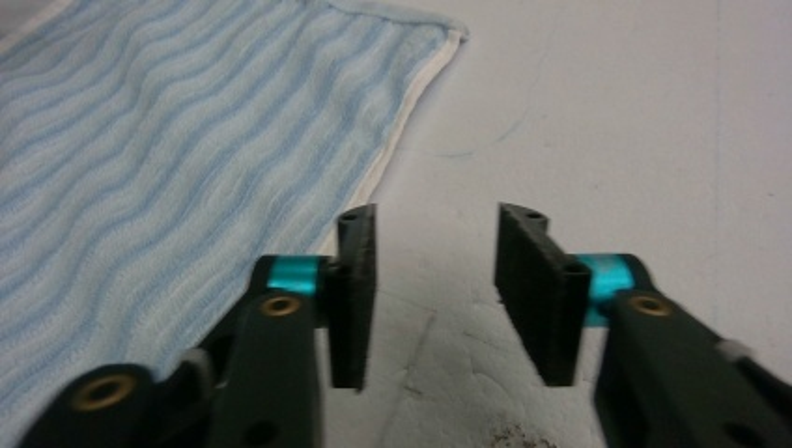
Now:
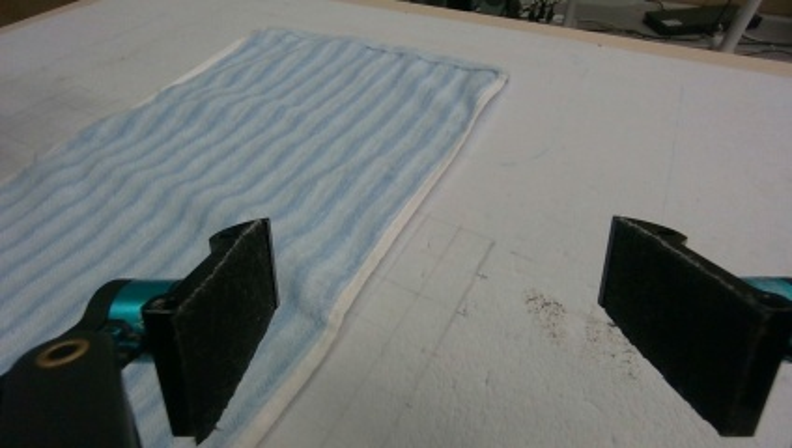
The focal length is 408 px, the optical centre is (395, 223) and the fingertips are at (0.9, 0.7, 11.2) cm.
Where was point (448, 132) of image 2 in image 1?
[355, 149]
